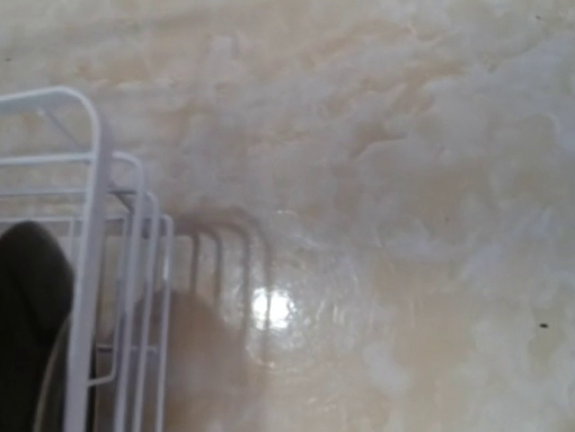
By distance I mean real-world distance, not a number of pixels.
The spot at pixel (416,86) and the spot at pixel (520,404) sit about 15.5 cm from each other.
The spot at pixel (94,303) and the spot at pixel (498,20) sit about 23.6 cm from each other.
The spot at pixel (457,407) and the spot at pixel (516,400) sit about 2.6 cm from each other.
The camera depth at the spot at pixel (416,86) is 27.6 cm.
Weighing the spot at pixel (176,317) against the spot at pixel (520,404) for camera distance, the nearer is the spot at pixel (520,404).
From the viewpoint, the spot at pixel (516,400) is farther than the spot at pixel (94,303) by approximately 6.8 cm.
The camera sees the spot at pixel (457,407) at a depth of 23.5 cm.
